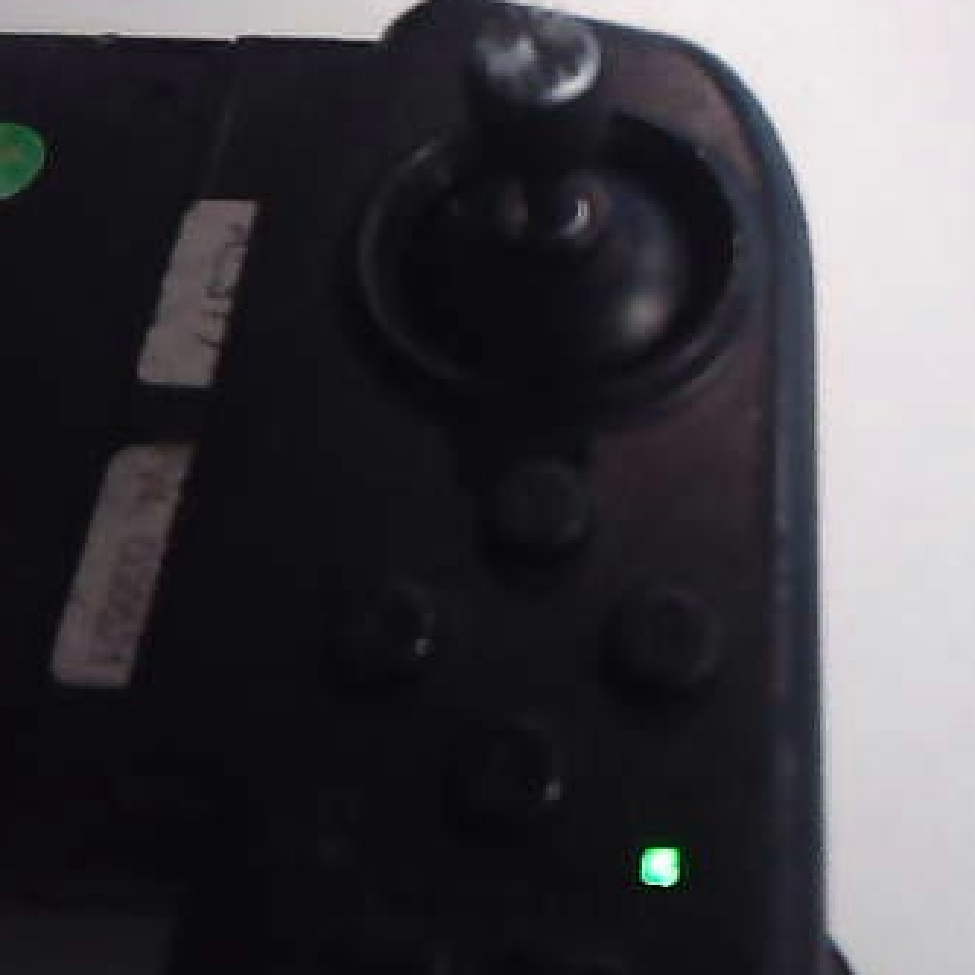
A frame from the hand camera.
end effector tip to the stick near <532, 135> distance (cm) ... 5.7
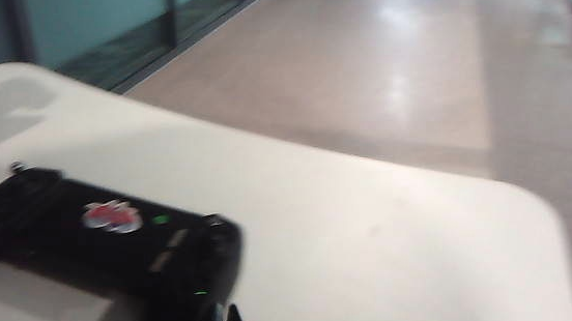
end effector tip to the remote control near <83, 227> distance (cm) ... 30.3
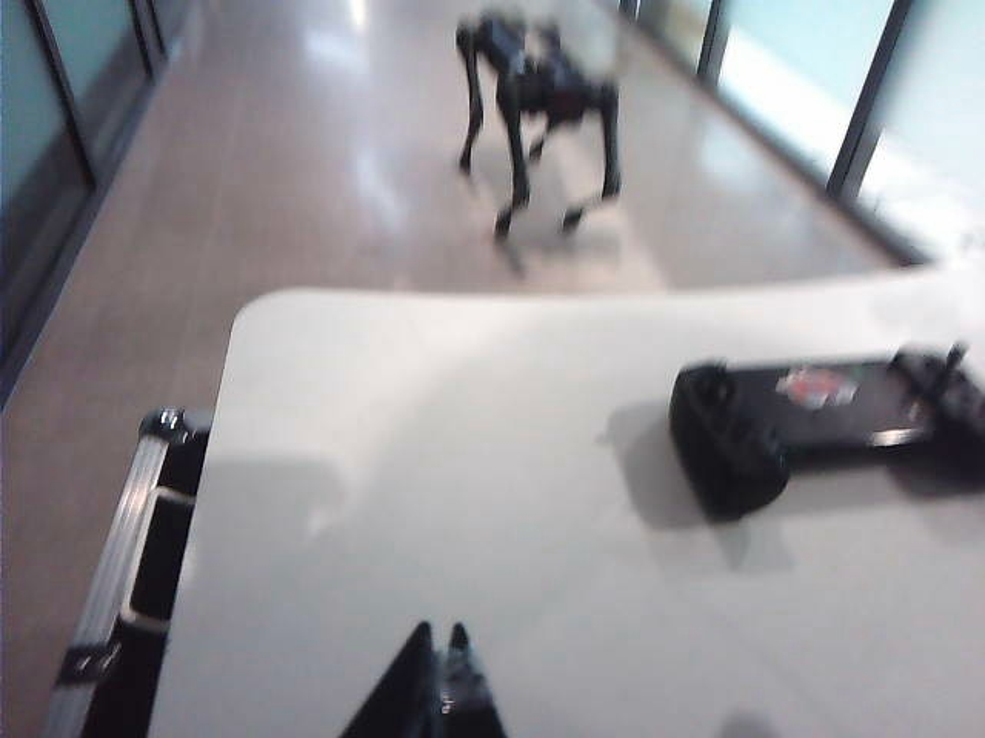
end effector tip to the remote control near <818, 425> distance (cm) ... 41.0
